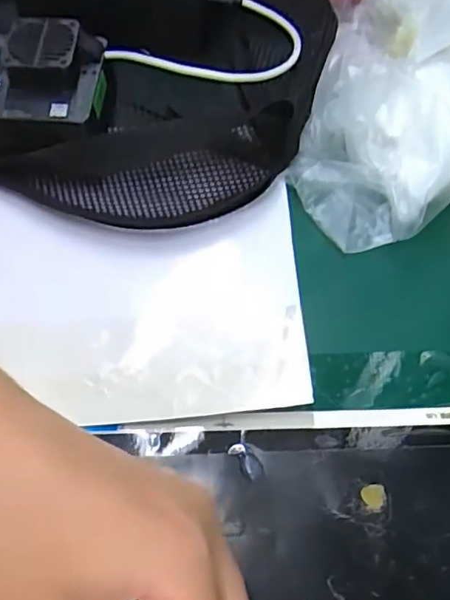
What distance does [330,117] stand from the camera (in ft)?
1.09

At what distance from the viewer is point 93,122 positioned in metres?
0.34

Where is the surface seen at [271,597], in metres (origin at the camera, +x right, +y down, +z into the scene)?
(0.021, 0.136, 0.248)

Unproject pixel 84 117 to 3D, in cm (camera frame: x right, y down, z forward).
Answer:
(-8.0, -10.2, 33.9)

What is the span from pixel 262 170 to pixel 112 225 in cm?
9.7

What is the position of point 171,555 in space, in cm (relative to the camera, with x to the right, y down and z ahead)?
(-1.7, 8.1, 17.4)

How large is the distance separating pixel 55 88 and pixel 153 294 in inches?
5.22

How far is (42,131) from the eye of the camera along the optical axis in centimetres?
34.4

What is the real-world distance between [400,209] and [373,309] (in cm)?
5.8

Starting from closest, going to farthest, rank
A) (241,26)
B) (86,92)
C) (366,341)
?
(366,341) < (86,92) < (241,26)

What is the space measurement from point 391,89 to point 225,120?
0.311ft

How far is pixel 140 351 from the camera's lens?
306mm

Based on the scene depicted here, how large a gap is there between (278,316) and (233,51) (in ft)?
0.68

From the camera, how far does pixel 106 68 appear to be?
1.211 feet

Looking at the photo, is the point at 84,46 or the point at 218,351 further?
the point at 84,46

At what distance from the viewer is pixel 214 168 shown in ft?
1.20

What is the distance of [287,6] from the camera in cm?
38.8

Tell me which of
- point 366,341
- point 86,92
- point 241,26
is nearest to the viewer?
point 366,341

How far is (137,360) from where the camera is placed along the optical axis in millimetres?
305

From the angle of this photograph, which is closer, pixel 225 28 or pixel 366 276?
pixel 366 276

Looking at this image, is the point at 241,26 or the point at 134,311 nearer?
the point at 134,311

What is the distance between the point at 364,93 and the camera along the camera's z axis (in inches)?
12.83

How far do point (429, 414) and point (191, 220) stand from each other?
17.3cm
